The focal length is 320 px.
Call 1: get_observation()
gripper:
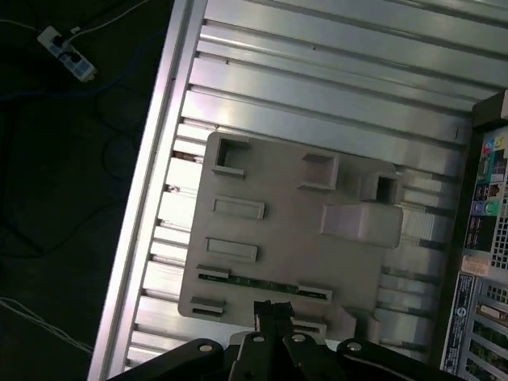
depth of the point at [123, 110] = 1.189 metres.
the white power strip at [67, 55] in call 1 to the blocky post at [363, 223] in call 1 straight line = 1.325 metres.
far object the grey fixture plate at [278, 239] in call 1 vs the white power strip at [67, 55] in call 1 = The white power strip.
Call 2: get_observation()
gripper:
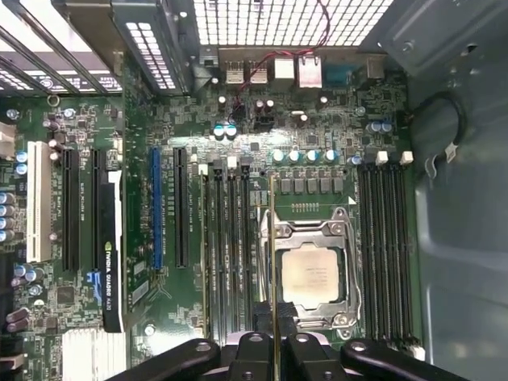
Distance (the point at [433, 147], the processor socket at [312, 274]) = 0.131 metres.
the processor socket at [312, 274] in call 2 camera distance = 0.240 metres.
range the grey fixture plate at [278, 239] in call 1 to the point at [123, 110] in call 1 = 1.042 metres.
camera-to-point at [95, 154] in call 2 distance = 0.236 metres.
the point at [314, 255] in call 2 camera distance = 0.242 metres.
